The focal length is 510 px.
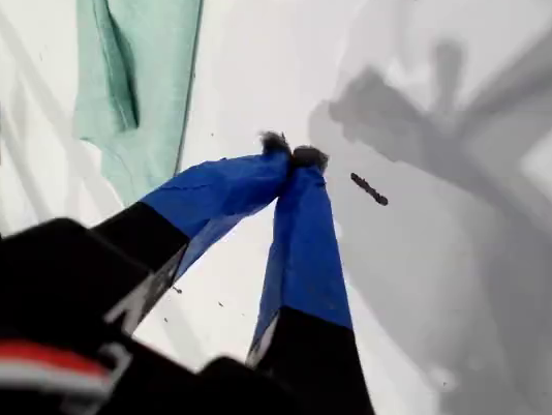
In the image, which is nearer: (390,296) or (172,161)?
(390,296)

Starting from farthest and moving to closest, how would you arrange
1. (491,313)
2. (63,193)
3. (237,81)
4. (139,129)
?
(63,193) → (139,129) → (237,81) → (491,313)

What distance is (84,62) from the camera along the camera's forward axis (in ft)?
1.053

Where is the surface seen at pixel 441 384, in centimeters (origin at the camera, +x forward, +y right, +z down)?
(15.5, 5.1, 5.4)

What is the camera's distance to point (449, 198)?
137mm

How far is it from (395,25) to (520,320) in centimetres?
8.4

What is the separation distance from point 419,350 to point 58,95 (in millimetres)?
340

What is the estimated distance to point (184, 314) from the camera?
29.1 cm

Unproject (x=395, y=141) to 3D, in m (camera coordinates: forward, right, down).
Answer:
(0.147, 0.035, -0.019)

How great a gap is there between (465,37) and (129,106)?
198mm

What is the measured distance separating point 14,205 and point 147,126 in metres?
0.439

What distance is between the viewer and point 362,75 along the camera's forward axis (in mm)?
150

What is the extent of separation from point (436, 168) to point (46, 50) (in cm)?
34.9

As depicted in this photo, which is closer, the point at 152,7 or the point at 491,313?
the point at 491,313

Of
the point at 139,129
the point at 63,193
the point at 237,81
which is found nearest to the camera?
the point at 237,81

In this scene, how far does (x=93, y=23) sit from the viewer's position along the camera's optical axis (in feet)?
0.959

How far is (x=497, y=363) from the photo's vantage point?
138 mm

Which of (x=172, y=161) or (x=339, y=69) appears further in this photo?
(x=172, y=161)

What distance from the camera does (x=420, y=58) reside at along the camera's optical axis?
0.440 feet

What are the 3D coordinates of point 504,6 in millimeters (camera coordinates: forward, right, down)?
(115, 52, -45)

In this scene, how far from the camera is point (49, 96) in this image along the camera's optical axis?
0.410 m

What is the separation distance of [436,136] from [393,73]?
0.071 feet

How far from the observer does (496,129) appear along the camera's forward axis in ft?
0.403
